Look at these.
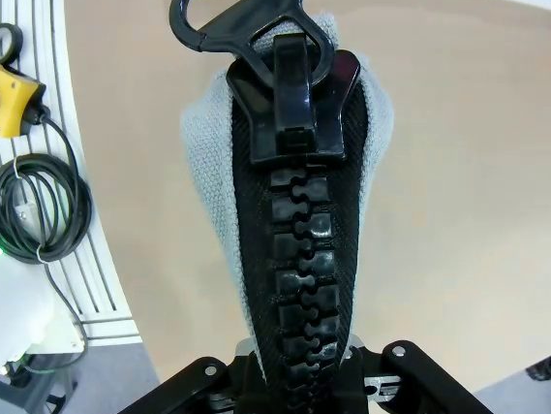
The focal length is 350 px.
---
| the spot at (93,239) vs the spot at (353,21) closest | spot at (353,21) |
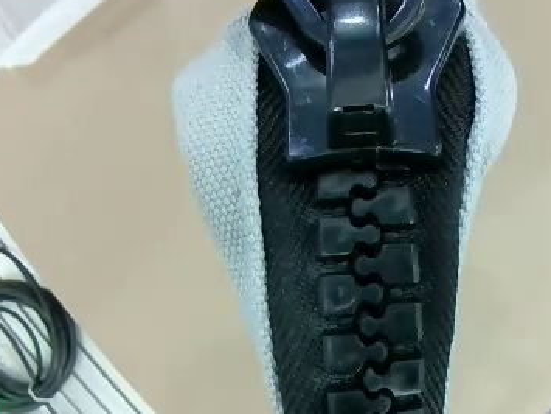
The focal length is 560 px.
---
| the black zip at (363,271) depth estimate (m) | 0.075 |
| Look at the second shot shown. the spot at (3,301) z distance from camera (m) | 0.562 |
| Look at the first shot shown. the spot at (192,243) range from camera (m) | 0.301 |
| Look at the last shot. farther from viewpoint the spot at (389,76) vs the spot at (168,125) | spot at (168,125) |
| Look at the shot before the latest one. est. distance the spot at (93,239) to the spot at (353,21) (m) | 0.398 |
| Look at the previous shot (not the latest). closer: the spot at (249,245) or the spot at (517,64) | spot at (249,245) |
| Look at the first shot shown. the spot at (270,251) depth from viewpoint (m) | 0.076 |
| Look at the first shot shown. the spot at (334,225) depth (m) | 0.076 |
